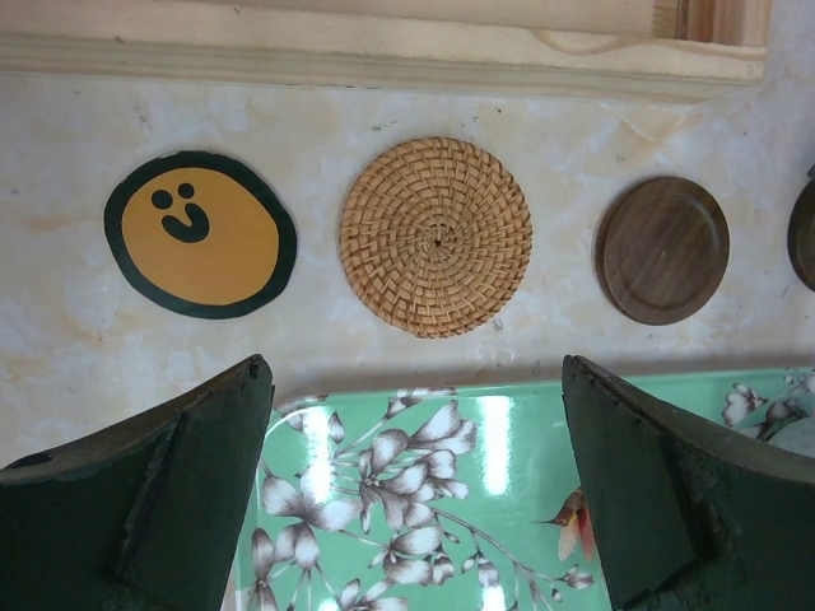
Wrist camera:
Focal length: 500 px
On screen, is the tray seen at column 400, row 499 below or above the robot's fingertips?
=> In the image, the tray seen at column 400, row 499 is below the robot's fingertips.
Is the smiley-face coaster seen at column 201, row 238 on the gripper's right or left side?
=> I'd say left.
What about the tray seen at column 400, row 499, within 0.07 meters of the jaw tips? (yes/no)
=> No.
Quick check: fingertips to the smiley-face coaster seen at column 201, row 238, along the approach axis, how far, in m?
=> Roughly 0.103 meters ahead of the tips.
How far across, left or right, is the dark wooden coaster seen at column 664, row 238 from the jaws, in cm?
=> It's 14.9 centimeters to the right.
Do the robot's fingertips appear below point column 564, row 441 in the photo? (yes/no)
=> No.
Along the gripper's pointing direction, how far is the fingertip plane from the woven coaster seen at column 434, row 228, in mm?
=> Approximately 125 millimeters.
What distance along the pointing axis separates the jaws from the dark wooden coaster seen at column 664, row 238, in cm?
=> I'd say 14.4 centimeters.
